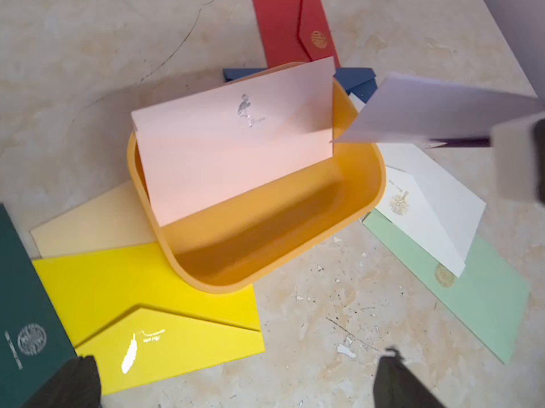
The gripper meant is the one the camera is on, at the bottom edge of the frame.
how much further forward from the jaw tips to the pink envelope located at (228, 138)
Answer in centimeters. 26.4 cm
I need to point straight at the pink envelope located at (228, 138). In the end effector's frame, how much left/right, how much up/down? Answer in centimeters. 0.2 cm right, 5.0 cm down
